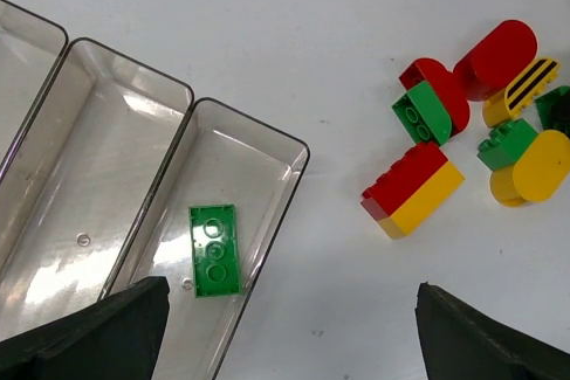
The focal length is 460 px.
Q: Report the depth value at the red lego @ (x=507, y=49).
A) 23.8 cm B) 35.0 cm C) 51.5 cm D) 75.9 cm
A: B)
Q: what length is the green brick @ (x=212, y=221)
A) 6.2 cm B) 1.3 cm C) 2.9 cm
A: A)
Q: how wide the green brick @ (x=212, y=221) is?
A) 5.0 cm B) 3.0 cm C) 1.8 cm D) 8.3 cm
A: B)
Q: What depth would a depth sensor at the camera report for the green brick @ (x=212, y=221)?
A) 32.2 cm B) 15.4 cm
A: A)
